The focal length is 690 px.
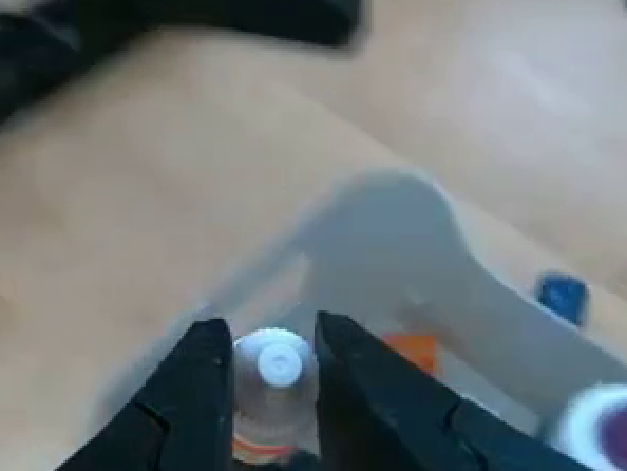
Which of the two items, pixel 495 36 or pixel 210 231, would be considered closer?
pixel 210 231

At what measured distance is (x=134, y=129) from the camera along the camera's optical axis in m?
0.366

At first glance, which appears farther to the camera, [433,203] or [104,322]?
[104,322]

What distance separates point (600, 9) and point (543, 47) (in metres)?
0.047

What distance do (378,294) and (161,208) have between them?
125mm

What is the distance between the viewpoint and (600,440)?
159 mm

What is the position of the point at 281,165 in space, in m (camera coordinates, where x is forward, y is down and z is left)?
(0.344, -0.035, 0.017)

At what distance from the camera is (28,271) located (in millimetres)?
309

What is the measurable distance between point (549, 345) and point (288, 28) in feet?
0.460

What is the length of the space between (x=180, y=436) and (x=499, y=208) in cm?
27.5

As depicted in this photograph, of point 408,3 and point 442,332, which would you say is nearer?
point 442,332

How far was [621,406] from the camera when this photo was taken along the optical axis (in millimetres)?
157

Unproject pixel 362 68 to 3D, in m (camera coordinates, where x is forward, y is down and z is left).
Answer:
(0.386, -0.093, -0.025)

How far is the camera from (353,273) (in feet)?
0.833

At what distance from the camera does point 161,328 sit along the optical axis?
0.289m

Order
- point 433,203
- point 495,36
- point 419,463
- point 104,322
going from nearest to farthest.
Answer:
point 419,463
point 433,203
point 104,322
point 495,36

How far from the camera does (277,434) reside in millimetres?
97

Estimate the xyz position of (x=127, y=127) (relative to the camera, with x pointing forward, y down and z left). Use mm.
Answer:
(367, -60, 103)

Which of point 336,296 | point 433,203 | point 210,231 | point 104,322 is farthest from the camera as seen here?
point 210,231

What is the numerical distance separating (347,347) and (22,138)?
327 mm

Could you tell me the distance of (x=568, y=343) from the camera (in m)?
0.229

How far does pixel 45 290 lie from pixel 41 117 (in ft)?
0.404

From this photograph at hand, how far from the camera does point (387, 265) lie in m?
0.252
